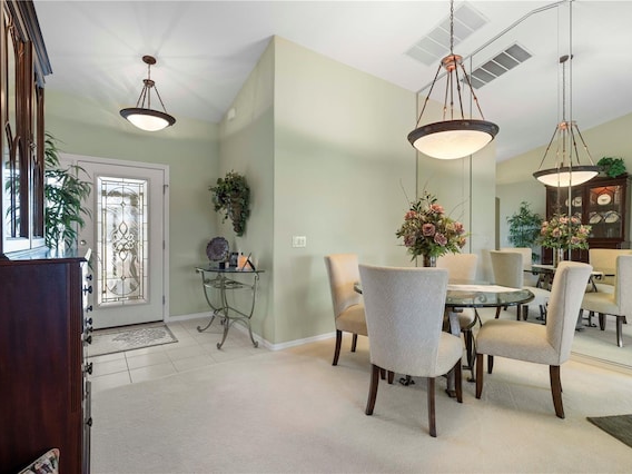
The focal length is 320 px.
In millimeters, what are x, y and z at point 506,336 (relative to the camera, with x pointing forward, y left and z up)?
(2202, -1364, -711)

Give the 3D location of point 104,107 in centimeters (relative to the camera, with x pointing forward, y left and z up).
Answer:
(420, 269, 165)

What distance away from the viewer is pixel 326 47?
3.54m

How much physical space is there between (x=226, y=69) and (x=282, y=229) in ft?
6.77

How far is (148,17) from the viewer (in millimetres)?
2982

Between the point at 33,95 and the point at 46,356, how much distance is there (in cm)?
167

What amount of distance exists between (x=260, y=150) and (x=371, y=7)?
1.77 meters

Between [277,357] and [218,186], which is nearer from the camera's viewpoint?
[277,357]

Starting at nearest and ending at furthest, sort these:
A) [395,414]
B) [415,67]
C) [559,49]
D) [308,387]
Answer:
1. [395,414]
2. [308,387]
3. [559,49]
4. [415,67]

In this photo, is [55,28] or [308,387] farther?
[55,28]

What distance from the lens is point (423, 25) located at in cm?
321

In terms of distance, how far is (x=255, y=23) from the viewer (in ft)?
10.3

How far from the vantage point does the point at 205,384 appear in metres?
2.67

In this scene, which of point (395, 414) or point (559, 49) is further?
point (559, 49)

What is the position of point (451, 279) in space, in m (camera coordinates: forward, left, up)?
(3.34, -1.46, -0.46)

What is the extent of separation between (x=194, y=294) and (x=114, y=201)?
5.35 feet

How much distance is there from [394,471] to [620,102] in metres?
3.67

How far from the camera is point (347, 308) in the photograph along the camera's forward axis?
304 cm

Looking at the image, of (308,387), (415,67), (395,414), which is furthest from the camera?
(415,67)

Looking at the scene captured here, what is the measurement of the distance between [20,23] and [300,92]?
92.6 inches

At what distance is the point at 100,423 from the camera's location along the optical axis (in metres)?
2.13

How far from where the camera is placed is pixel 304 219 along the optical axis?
3.53 meters

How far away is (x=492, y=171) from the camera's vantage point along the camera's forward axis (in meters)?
3.84
